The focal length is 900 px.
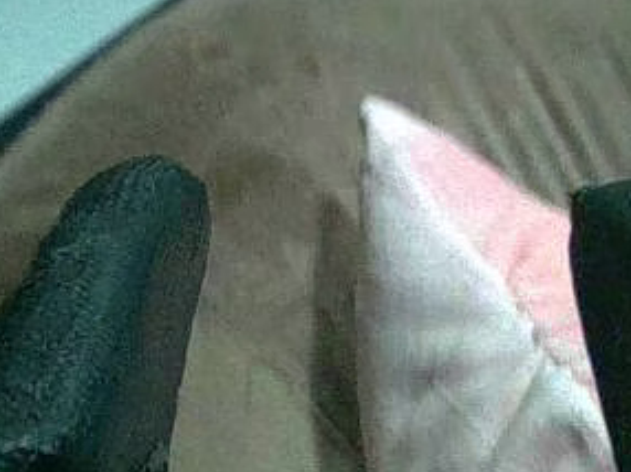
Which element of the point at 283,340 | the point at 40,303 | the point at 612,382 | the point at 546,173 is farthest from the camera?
the point at 546,173

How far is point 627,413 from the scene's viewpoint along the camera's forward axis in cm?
8.7

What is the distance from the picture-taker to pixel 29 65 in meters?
0.530

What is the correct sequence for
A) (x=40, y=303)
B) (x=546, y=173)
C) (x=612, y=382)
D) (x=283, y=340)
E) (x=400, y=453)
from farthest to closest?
(x=546, y=173)
(x=283, y=340)
(x=400, y=453)
(x=612, y=382)
(x=40, y=303)

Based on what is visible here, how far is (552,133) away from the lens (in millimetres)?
596

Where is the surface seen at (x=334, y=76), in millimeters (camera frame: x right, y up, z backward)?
(10, 91, -509)

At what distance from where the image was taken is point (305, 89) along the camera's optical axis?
1.630 feet

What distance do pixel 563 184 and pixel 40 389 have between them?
22.33 inches

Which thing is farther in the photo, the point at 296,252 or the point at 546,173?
the point at 546,173

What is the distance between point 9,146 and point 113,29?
0.409 ft

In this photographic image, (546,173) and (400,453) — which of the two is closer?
(400,453)

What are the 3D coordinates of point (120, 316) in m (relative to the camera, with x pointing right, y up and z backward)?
(-0.015, -0.006, -0.070)

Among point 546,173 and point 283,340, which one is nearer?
point 283,340

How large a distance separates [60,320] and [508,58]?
1.799 ft

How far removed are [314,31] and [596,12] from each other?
0.749 feet

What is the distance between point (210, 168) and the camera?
1.472ft

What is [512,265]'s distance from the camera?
34.6 centimetres

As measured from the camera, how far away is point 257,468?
1.243 ft

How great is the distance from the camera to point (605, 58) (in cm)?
62.5

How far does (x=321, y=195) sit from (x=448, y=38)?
0.513ft

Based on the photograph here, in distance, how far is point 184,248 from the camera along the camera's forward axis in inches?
3.53

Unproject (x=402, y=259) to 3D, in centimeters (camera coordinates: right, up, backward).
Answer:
(3.3, -0.8, -35.1)

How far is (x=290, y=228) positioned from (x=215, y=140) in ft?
0.194
